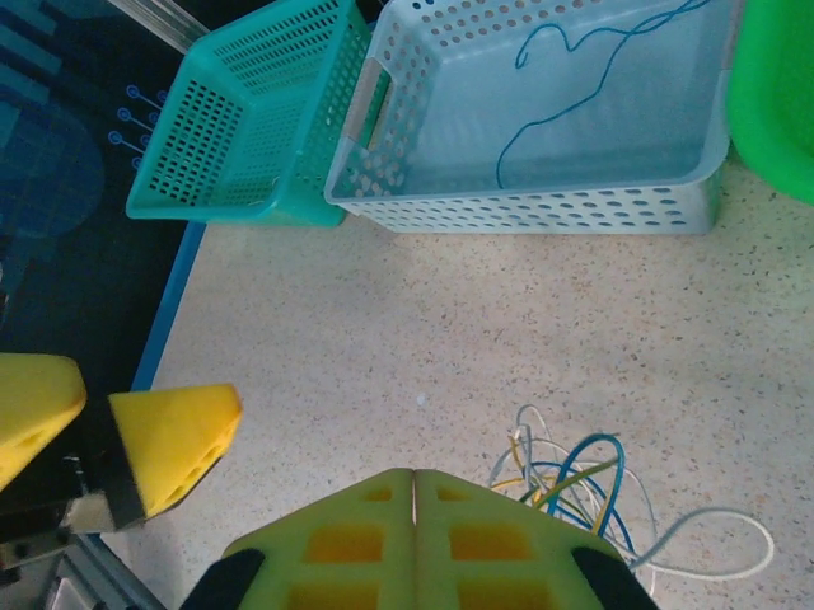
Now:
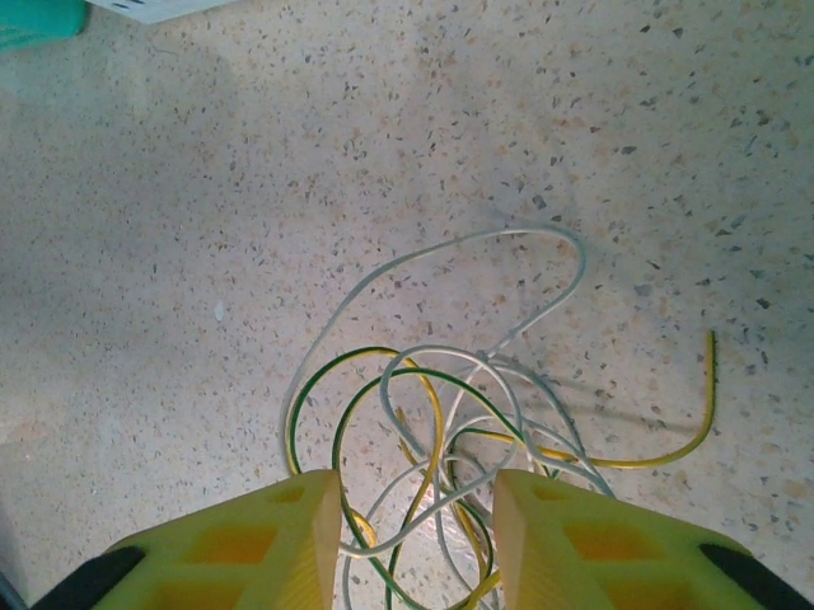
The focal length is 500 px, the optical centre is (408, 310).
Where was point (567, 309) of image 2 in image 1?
[648, 409]
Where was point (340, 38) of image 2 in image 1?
[525, 263]
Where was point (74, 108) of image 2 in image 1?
[318, 266]
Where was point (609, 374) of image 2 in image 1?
[669, 442]
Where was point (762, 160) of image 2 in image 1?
[738, 350]
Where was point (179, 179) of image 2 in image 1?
[401, 319]
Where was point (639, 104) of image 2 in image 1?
[683, 319]
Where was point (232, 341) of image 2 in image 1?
[429, 418]
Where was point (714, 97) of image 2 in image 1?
[716, 321]
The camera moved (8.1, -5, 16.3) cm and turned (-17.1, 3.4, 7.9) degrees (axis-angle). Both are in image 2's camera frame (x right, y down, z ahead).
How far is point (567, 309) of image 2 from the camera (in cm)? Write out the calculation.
In image 1: (648, 409)
Lens distortion: small
Corrected for the turn = (648, 409) rotated by (17.1, -3.4, -7.9) degrees = (612, 227)
Shift in y = 227 - 309 = -82 px
Pixels from centre = 227 - 310 = -83 px
Depth = (focal length * move down - pixels from centre * move ahead) / shift = (500 * (-5) - (-83) * 16.3) / (-82) = (-2500 - (-1352.9)) / (-82) = -1147.1 / (-82) = 14.0 cm
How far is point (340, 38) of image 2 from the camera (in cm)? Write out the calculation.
In image 1: (525, 263)
Lens distortion: small
Corrected for the turn = (525, 263) rotated by (17.1, -3.4, -7.9) degrees = (483, 90)
Shift in x = 483 - 340 = 143 px
Pixels from centre = 483 - 408 = 75 px
Depth = (focal length * move right - pixels from centre * move ahead) / shift = (500 * 8.1 - 75 * 16.3) / 143 = (4050 - 1222.5) / 143 = 2827.5 / 143 = 19.8 cm
